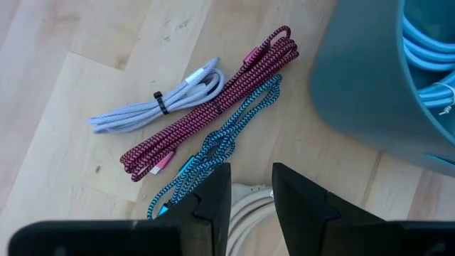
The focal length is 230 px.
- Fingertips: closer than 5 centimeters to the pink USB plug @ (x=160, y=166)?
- no
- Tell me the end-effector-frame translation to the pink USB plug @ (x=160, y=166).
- left 6.7 centimeters, down 3.7 centimeters and forward 7.1 centimeters
